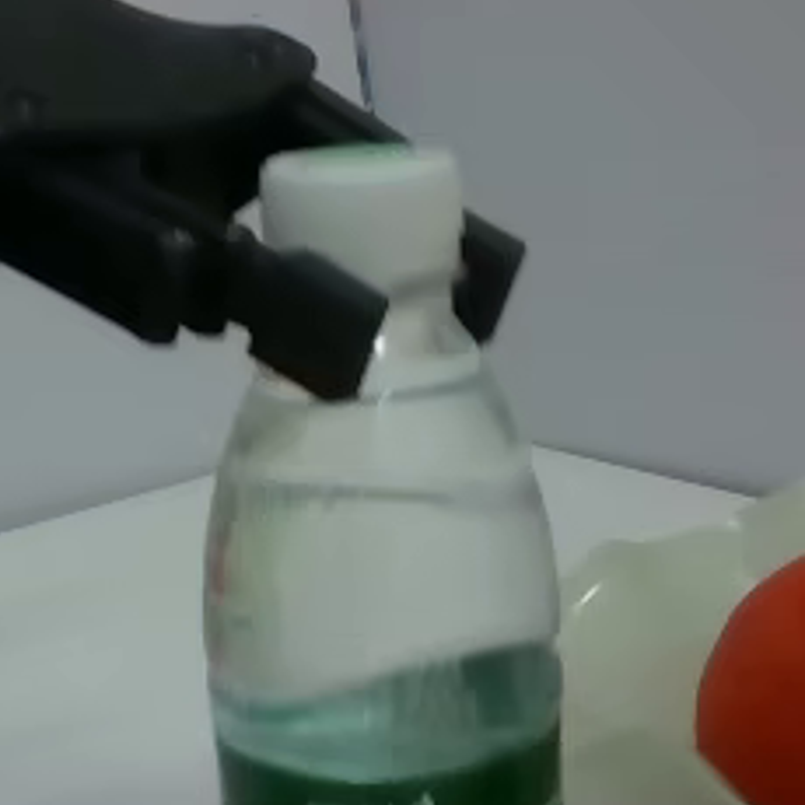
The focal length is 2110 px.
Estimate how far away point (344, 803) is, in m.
0.350
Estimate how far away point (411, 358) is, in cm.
34.1
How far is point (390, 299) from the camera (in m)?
0.337
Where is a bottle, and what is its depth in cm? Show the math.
Location: (386, 589)
Opposite edges: (212, 685), (558, 676)
Size in pixels = sqrt((558 - 212)^2 + (685 - 676)^2) = 346 px
Actual size: about 5.9 cm
Depth = focal length * actual size / size in pixels = 2110 * 5.9 / 346 = 36.0 cm
